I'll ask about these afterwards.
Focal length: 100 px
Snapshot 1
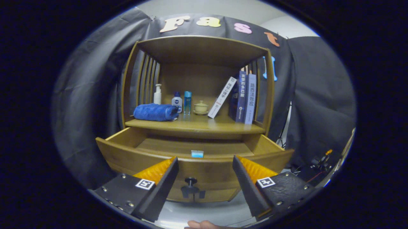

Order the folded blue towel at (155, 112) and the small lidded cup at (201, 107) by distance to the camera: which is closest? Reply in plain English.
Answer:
Should be the folded blue towel.
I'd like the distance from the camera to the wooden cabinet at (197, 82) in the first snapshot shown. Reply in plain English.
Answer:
Close to 0.62 m.
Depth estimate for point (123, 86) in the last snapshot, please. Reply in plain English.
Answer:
Approximately 0.26 m.
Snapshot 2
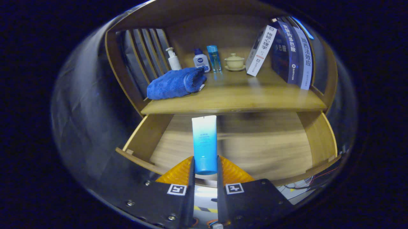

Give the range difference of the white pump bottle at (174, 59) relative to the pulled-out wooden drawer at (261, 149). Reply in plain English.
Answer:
About 0.12 m further away.
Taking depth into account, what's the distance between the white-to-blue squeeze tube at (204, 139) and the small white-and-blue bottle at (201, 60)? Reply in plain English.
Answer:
About 0.39 m.
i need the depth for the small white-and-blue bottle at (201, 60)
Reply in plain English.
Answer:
Somewhere near 0.37 m.
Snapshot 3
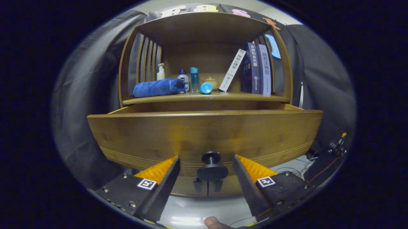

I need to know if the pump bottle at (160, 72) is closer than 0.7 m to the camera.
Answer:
yep
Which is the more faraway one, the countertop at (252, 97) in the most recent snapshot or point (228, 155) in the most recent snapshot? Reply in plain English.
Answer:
The countertop at (252, 97) in the most recent snapshot is further.
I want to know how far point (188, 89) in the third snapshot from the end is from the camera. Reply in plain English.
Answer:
Looks like 0.63 m.
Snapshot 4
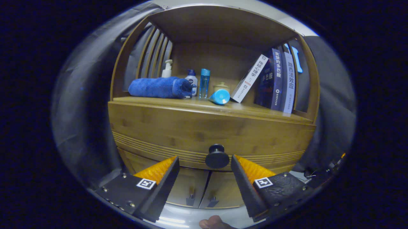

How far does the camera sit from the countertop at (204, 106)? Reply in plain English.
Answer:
I'd estimate 0.18 m.
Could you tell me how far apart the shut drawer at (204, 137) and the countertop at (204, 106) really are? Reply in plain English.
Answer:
I'd say 0.06 m.
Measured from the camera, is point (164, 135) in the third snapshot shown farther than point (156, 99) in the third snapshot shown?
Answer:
nope
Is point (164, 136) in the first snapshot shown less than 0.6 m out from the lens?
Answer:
yep
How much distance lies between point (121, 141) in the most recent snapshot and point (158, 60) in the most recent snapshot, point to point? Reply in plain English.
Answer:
Approximately 0.38 m.
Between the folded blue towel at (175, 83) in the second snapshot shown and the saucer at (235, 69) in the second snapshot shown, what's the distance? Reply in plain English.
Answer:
I get 0.25 m.
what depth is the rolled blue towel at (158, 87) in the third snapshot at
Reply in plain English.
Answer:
It's roughly 0.28 m from the lens.
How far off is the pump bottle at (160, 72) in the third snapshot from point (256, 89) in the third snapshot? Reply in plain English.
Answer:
About 0.45 m apart.
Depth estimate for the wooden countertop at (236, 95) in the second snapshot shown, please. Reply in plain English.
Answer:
Depth: 0.24 m.
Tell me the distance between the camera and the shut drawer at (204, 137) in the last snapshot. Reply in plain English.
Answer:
The depth is 0.18 m.
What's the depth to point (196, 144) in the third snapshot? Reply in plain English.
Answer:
It's 0.14 m away.
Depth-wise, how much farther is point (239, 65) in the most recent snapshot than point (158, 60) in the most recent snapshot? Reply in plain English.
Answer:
The gap is 0.12 m.
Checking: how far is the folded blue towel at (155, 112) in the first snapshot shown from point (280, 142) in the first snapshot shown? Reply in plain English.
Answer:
It comes to 1.40 m.
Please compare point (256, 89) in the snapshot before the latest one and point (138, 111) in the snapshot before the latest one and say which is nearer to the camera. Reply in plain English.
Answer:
The nearer one is point (138, 111) in the snapshot before the latest one.
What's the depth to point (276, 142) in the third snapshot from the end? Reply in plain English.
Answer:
Depth: 0.23 m.
